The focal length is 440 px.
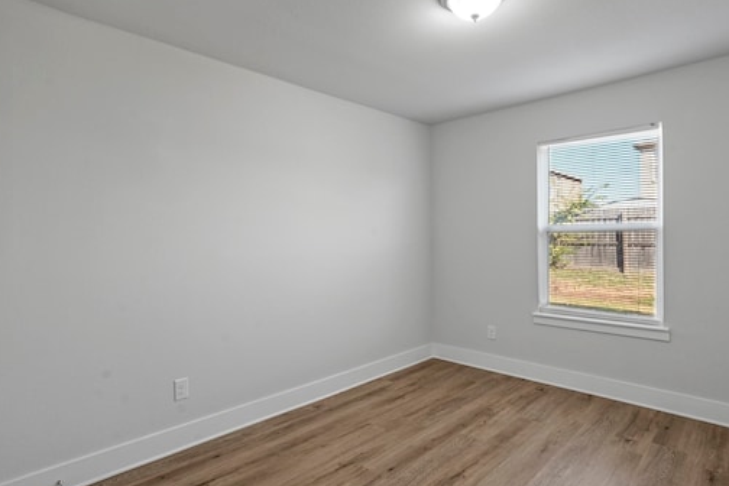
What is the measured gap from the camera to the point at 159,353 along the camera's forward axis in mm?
2638

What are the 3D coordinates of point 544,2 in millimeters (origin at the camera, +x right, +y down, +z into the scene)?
(936, -1260, 2291)

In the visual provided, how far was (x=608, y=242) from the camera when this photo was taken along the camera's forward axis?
12.4 ft

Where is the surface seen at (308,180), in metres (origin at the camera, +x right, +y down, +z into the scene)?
(-0.46, -0.51, 3.53)

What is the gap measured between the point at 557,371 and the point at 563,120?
220 cm

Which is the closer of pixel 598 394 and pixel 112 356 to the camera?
pixel 112 356

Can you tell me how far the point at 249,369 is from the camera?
311 centimetres

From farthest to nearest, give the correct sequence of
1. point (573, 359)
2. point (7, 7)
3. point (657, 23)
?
point (573, 359) > point (657, 23) > point (7, 7)

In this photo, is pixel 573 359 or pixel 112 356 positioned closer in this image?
pixel 112 356

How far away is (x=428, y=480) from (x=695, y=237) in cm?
257

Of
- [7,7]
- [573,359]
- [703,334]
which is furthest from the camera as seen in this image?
[573,359]

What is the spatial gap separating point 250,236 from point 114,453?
60.1 inches

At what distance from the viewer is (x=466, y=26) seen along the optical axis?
2.54m

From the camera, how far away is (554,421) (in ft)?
10.5

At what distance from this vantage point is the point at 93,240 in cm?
236

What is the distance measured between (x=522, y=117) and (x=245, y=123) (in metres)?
2.57

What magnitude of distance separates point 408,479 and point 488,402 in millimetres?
1319

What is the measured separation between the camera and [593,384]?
373cm

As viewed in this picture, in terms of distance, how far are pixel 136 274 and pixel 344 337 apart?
188 centimetres

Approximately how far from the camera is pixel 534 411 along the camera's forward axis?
3.37 meters

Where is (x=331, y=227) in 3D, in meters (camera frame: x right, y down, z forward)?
(-0.28, -0.13, 3.72)

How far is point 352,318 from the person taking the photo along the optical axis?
392 centimetres

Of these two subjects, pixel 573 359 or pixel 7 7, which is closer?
pixel 7 7
